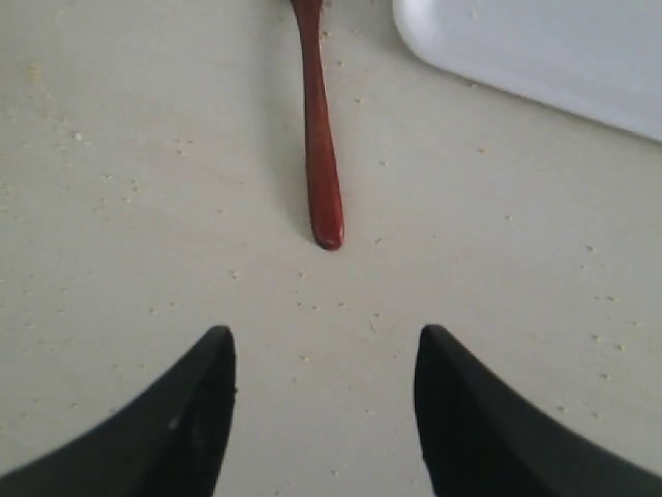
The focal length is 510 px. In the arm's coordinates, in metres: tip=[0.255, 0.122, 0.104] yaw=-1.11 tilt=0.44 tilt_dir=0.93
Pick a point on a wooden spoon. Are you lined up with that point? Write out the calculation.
Wooden spoon: pixel (325, 202)
Spot straight below the gripper: (374, 305)
Error right in the picture ≈ -0.023 m
Error up in the picture ≈ 0.046 m
Picture right, in the arm's axes = (cos(yaw), sin(yaw)) = (cos(-1.11), sin(-1.11)) = (0.445, -0.896)
Picture up, in the arm's axes = (-sin(yaw), cos(yaw)) = (0.896, 0.445)
Move = error right × picture right + error up × picture up = -0.023 × (0.445, -0.896) + 0.046 × (0.896, 0.445) = (0.031, 0.041) m
Target = tip + move = (0.255, 0.122) + (0.031, 0.041) = (0.286, 0.163) m
Length of the move = √(0.031² + 0.041²) = 0.051 m
Lined up (within 0.02 m)? 0.051 ≥ 0.02, so no
